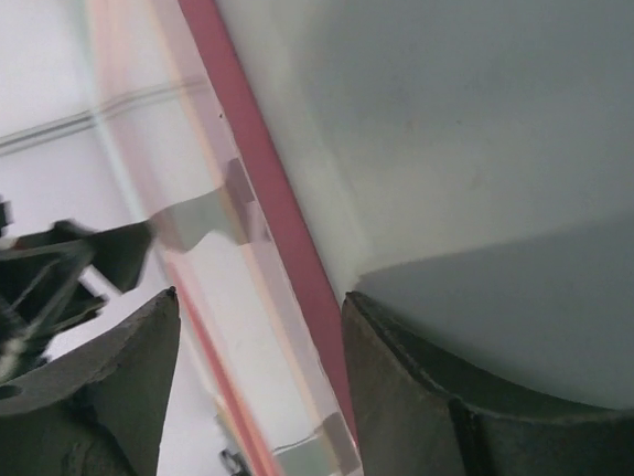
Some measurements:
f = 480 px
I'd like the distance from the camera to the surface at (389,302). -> about 5.2 inches
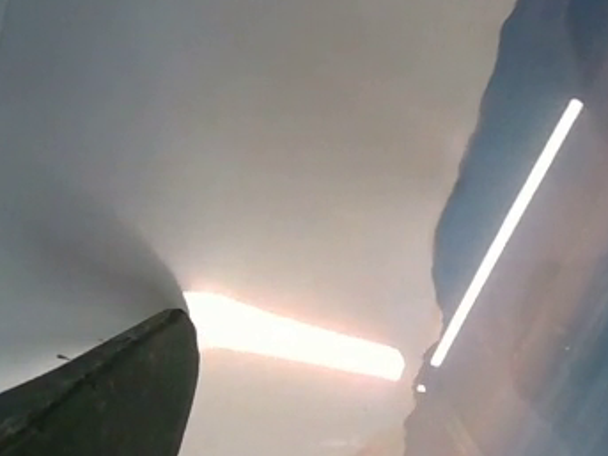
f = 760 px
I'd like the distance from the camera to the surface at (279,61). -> about 5.4 inches
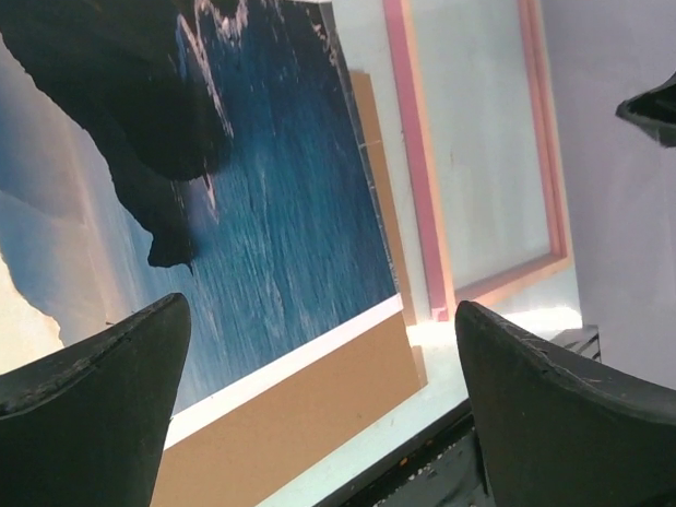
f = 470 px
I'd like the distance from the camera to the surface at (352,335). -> about 15.7 inches
